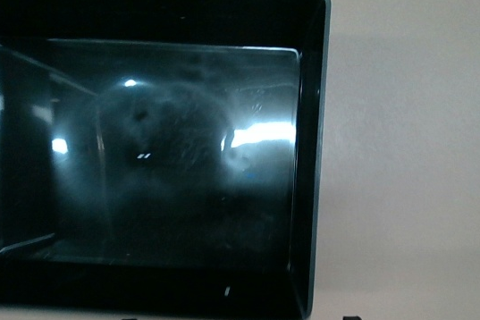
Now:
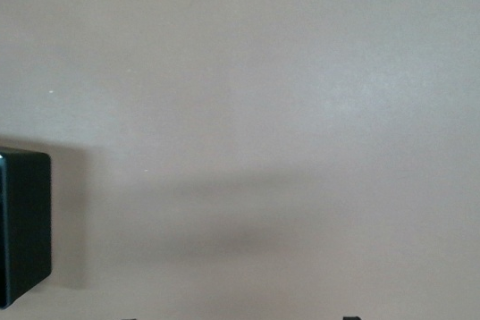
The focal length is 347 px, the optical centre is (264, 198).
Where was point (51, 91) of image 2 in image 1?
out of view
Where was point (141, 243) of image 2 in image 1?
out of view
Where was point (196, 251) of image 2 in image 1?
out of view
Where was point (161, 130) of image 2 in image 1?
out of view
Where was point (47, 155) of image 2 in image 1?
out of view
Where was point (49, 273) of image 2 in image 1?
out of view
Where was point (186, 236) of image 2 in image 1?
out of view
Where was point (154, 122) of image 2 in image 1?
out of view
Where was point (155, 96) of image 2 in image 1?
out of view
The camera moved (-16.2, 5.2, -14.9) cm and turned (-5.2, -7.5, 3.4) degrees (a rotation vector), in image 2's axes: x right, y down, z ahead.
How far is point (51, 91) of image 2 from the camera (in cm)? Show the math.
Same point in image 1: out of view, so can't triangulate
Estimated depth ≈ 55.7 cm
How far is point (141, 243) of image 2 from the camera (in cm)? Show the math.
Same point in image 1: out of view, so can't triangulate
Estimated depth ≈ 58.9 cm
